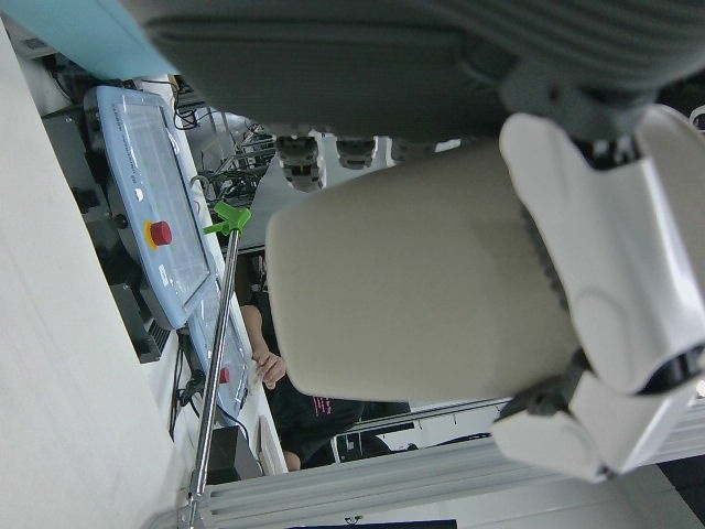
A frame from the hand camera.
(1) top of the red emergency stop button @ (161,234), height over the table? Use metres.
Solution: 0.027
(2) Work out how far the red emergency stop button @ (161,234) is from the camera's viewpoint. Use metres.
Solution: 0.644
